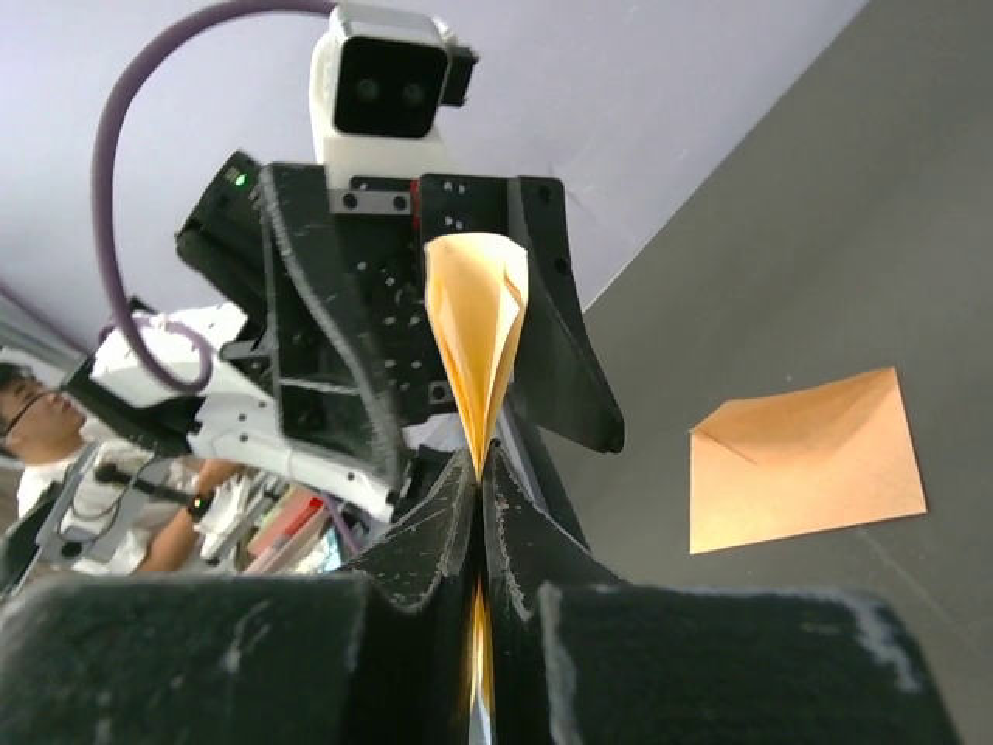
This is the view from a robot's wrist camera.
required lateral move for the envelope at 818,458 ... right
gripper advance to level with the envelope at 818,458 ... 150 mm
